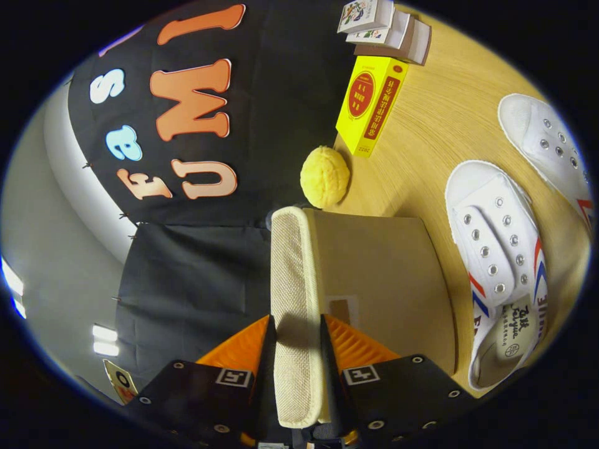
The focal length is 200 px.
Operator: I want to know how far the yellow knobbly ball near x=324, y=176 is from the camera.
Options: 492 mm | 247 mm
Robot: 492 mm
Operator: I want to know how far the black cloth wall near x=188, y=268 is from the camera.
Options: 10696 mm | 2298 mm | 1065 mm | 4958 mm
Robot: 1065 mm
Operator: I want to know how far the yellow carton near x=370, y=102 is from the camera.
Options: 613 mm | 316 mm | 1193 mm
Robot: 316 mm
